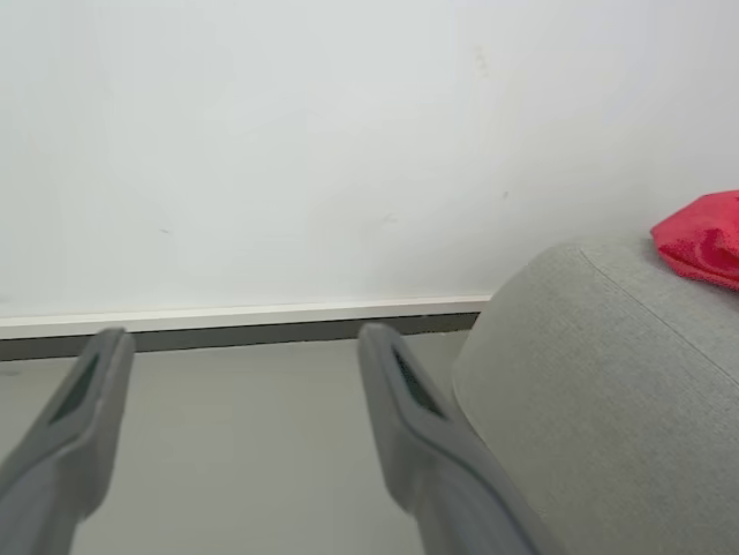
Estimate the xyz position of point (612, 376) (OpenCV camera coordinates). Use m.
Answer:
(0.204, 0.086, 0.539)

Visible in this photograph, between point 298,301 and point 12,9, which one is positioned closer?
point 12,9

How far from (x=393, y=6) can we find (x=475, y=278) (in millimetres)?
465

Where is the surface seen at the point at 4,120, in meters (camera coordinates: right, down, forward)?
(-0.361, -0.161, 0.503)

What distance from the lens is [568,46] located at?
766mm

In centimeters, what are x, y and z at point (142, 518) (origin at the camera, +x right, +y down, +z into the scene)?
(-23.9, 26.0, 55.8)

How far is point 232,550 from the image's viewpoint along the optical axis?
1.857ft

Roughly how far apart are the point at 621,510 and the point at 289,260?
0.462 m

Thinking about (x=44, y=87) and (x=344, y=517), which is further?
(x=344, y=517)

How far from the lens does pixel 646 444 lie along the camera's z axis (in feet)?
1.668

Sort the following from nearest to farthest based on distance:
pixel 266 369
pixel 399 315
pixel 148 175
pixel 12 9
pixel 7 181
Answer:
pixel 12 9 → pixel 7 181 → pixel 148 175 → pixel 266 369 → pixel 399 315

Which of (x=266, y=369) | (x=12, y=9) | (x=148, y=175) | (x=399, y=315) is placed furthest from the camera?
(x=399, y=315)

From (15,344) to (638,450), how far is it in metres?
0.685

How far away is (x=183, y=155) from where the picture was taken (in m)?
0.615

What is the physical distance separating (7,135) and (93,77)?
0.108 meters

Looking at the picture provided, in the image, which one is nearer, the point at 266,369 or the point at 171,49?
the point at 171,49

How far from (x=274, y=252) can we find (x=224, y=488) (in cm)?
31.1

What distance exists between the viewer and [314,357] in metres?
0.859

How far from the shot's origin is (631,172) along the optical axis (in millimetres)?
962

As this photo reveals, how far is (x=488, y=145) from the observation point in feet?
2.642

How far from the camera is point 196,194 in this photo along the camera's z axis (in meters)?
0.652

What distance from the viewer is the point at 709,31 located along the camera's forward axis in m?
0.849

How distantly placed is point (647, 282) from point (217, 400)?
0.495 metres
